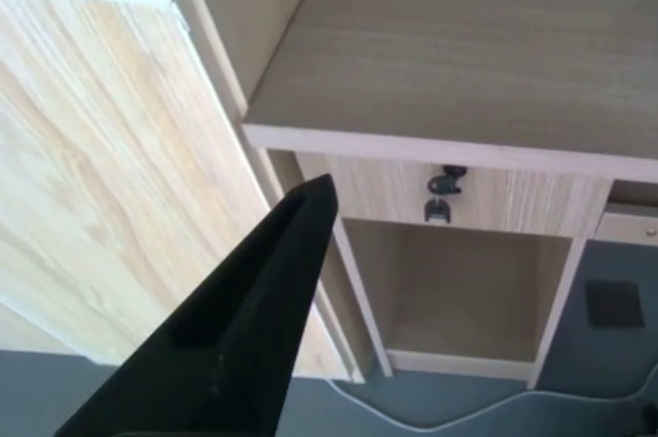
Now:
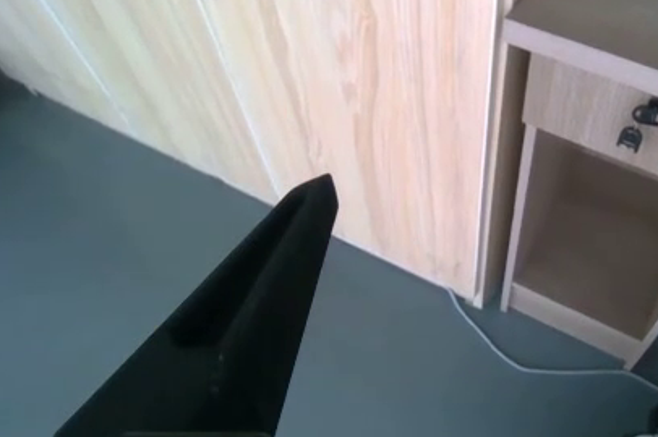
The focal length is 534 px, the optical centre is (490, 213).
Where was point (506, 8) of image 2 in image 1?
[241, 110]
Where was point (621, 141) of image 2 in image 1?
[429, 215]
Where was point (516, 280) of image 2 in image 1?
[389, 347]
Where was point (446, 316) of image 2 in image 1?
[329, 405]
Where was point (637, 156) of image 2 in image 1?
[453, 222]
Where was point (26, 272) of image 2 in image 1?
out of view
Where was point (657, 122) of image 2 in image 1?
[458, 188]
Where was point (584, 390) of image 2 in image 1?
[494, 428]
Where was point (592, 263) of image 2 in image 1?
[462, 297]
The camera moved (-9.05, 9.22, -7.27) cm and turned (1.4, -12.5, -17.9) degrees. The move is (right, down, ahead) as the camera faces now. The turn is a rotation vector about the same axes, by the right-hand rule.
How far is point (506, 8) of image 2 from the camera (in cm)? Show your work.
In image 1: (241, 110)
Lens distortion: small
Corrected for the turn = (241, 110) rotated by (-1.4, 12.5, 17.9) degrees = (408, 80)
Disparity in x = 408 - 506 = -98 px
Pixels from centre = 408 - 490 = -82 px
Depth = (focal length × move right - pixels from centre × move ahead) / disparity = (534 × (-9.05) - (-82) × (-7.27)) / (-98) = (-4832.7 - 596.14) / (-98) = -5428.84 / (-98) = 55.4 cm
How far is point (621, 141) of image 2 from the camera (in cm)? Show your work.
In image 1: (429, 215)
Lens distortion: small
Corrected for the turn = (429, 215) rotated by (-1.4, 12.5, 17.9) degrees = (544, 227)
Disparity in y = 227 - 141 = 86 px
Pixels from centre = 227 - 213 = 14 px
Depth = (focal length × move down - pixels from centre × move ahead) / disparity = (534 × 9.22 - 14 × (-7.27)) / 86 = (4923.48 - (-101.78)) / 86 = 5025.26 / 86 = 58.4 cm
